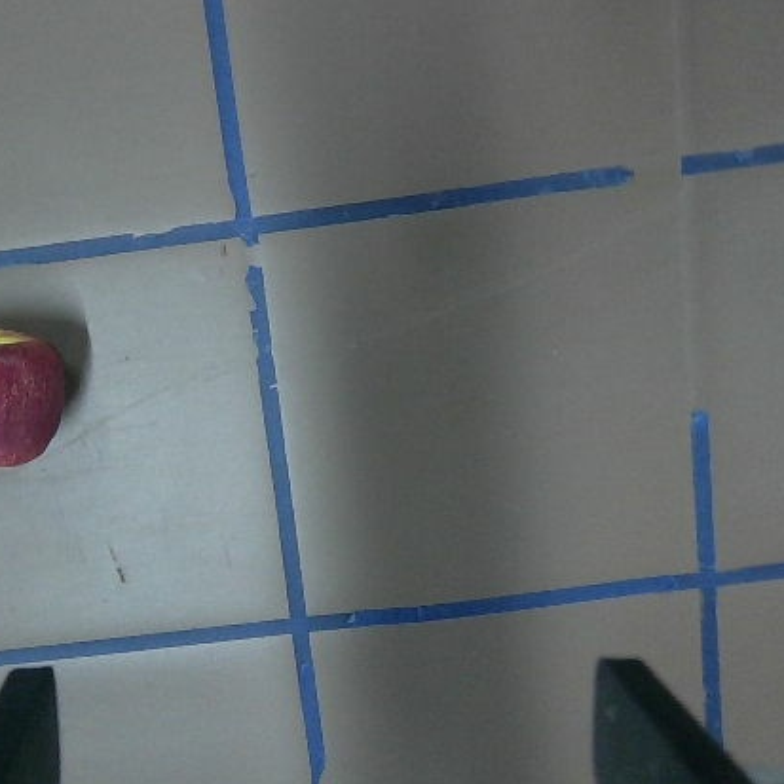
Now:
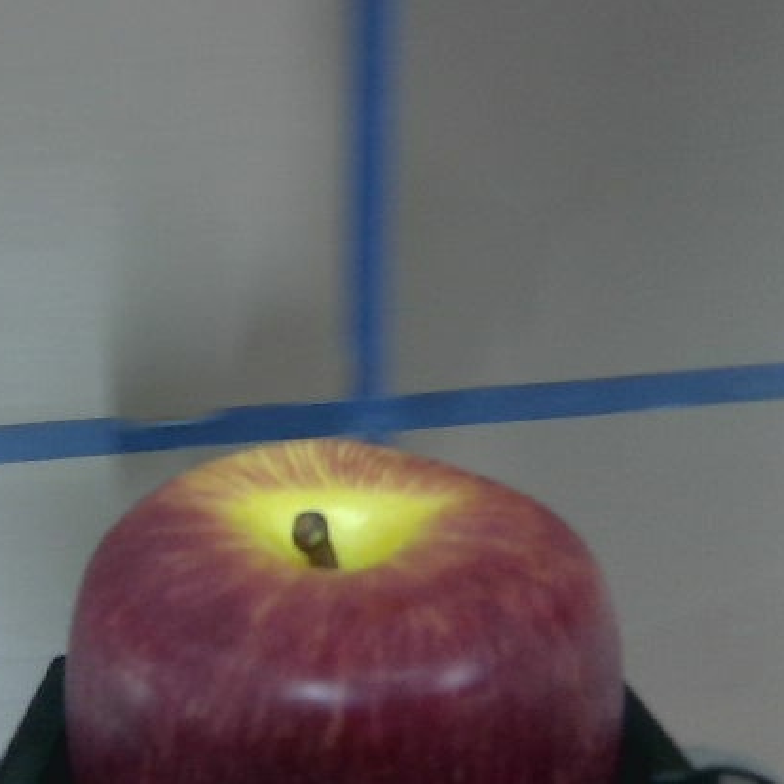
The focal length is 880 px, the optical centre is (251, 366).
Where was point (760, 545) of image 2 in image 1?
[505, 282]
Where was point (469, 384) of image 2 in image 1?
[336, 205]
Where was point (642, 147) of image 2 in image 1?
[410, 78]
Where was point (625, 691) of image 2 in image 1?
on the gripper
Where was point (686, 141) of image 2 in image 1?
[433, 72]
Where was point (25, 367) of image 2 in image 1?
[122, 211]
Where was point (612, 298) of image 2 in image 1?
[405, 155]
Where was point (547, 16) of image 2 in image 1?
[354, 19]
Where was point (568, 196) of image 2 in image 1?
[375, 106]
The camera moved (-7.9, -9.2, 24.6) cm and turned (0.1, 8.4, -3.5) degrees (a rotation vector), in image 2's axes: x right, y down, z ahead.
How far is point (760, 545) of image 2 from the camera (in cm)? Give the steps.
Match in image 1: (505, 282)
Lens distortion: small
Corrected for the turn = (505, 282) rotated by (-0.1, -8.4, 3.5) degrees = (374, 297)
Shift in x = 374 - 760 = -386 px
Pixels from centre = 374 - 251 = 123 px
Depth = (focal length × move right - pixels from centre × move ahead) / shift = (880 × (-7.9) - 123 × 24.6) / (-386) = (-6952 - 3025.8) / (-386) = -9977.8 / (-386) = 25.8 cm
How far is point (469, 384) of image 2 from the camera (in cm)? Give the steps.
Match in image 1: (336, 205)
Lens distortion: small
Corrected for the turn = (336, 205) rotated by (-0.1, -8.4, 3.5) degrees = (216, 209)
Shift in x = 216 - 469 = -253 px
Pixels from centre = 216 - 251 = -35 px
Depth = (focal length × move right - pixels from centre × move ahead) / shift = (880 × (-7.9) - (-35) × 24.6) / (-253) = (-6952 - (-861)) / (-253) = -6091 / (-253) = 24.1 cm
